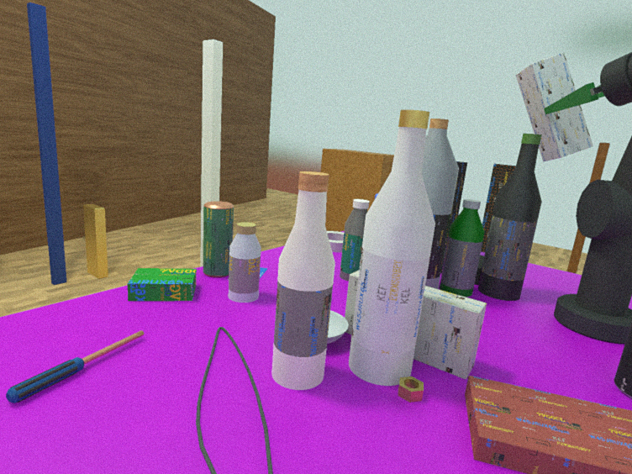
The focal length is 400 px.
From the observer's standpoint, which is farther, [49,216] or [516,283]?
[49,216]

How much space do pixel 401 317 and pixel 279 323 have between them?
0.132 m

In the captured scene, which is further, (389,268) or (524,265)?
(524,265)

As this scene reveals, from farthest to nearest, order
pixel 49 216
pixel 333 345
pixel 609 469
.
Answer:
pixel 49 216 → pixel 333 345 → pixel 609 469

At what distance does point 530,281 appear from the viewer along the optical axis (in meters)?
0.865

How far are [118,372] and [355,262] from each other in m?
0.446

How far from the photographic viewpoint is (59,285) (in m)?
2.390

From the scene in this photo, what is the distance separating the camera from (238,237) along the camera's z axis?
0.622 meters

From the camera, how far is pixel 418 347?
505 mm

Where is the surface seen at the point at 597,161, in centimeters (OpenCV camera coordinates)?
(136.5, -36.4, 193.3)

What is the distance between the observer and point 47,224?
229.5cm

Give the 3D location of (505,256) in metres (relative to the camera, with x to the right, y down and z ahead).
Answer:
(0.344, 0.036, 0.724)

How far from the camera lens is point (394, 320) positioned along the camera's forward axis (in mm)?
433

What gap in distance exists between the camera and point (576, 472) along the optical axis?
33.3cm

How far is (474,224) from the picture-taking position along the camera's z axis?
0.712 m

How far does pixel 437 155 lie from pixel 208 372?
478 mm
